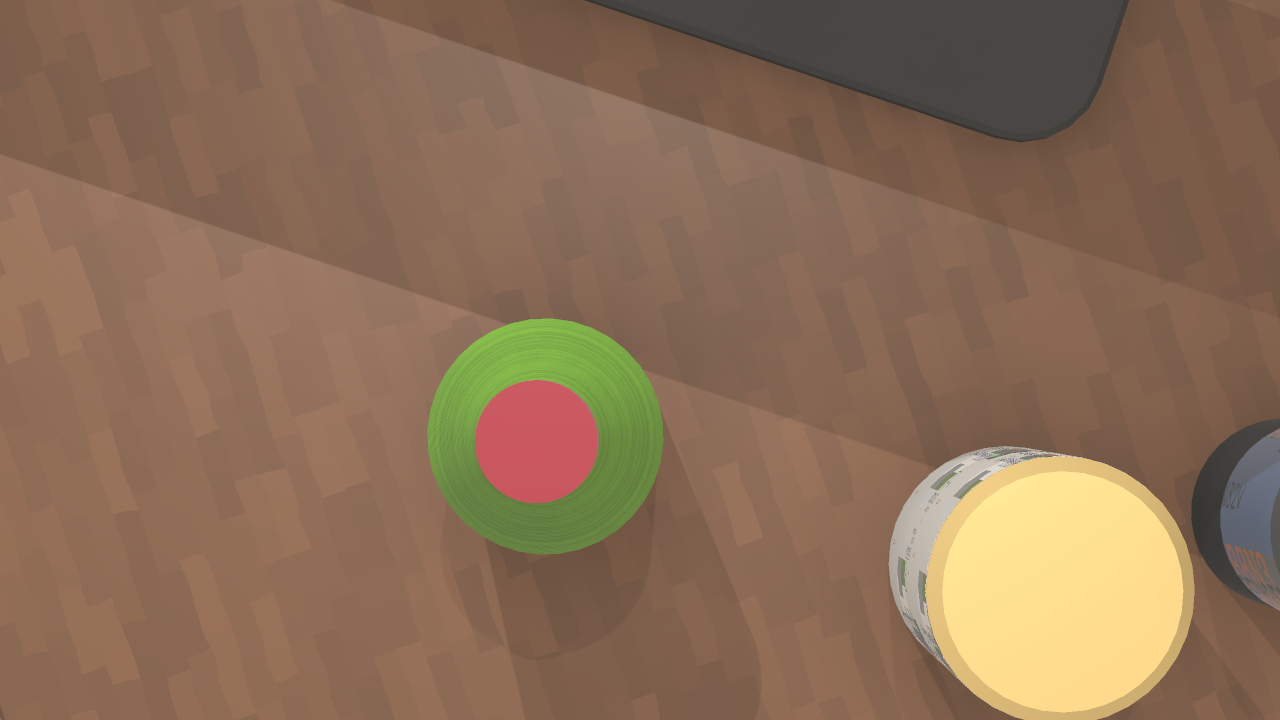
- the depth at the can at pixel x=1043, y=581? (Unit: millimeters) A rough figure will do. Answer in JSON.
- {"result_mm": 672}
- The surface at x=28, y=570 vs the surface at x=998, y=643, which is nearer the lens? Answer in JSON.
- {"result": "surface at x=998, y=643"}
- I'm trying to figure out if the bottle at pixel x=545, y=436 or the surface at x=1253, y=520 is closer to the camera. Which? Answer in JSON.
- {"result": "bottle at pixel x=545, y=436"}
- In this picture, how far from the camera is the surface at x=603, y=2? (Unit: millimeters) A rough figure will do. Answer in JSON.
- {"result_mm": 776}
- Which sits in front relative to the camera, the surface at x=566, y=397 or the surface at x=1217, y=330? Answer in JSON.
- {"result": "surface at x=566, y=397"}
- What's the distance to the surface at x=915, y=643 from the camera position? (Unit: millimeters) A rough figure will do. Answer in JSON.
- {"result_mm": 782}
